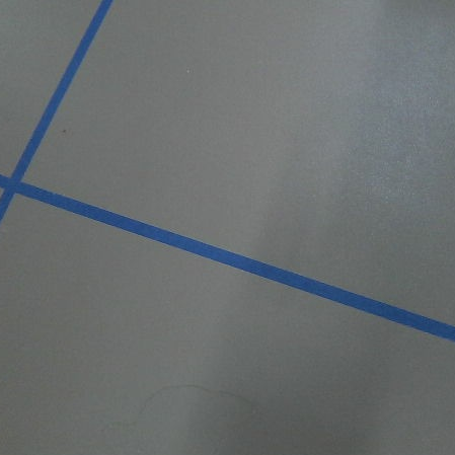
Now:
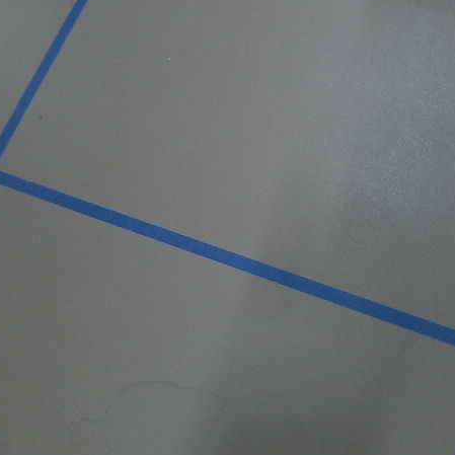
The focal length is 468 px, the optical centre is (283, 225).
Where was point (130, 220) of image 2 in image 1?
[154, 230]
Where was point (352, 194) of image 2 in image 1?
[369, 202]
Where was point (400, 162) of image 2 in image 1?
[416, 170]
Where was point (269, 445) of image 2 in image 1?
[295, 445]
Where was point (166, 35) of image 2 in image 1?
[184, 48]
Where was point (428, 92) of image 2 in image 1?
[441, 102]
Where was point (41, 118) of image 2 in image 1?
[64, 131]
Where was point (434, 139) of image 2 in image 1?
[448, 147]
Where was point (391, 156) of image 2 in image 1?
[407, 164]
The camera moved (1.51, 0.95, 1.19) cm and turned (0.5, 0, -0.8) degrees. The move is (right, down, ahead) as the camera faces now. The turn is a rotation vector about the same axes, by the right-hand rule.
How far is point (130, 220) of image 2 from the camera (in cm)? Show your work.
Match in image 1: (154, 230)
Lens distortion: small
Corrected for the turn = (154, 230) rotated by (-0.5, 0, 0.8) degrees = (154, 232)
Shift in x = 154 - 130 = 24 px
Pixels from centre = 154 - 283 = -129 px
Depth = (focal length · move right - pixels from centre · move ahead) / shift = (468 · 1.51 - (-129) · 1.19) / 24 = (706.68 - (-153.51)) / 24 = 860.19 / 24 = 35.8 cm
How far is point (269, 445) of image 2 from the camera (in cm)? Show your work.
Match in image 1: (295, 445)
Lens distortion: small
Corrected for the turn = (295, 445) rotated by (-0.5, 0, 0.8) degrees = (292, 450)
Shift in x = 292 - 269 = 23 px
Pixels from centre = 292 - 283 = 9 px
Depth = (focal length · move right - pixels from centre · move ahead) / shift = (468 · 1.51 - 9 · 1.19) / 23 = (706.68 - 10.71) / 23 = 695.97 / 23 = 30.3 cm
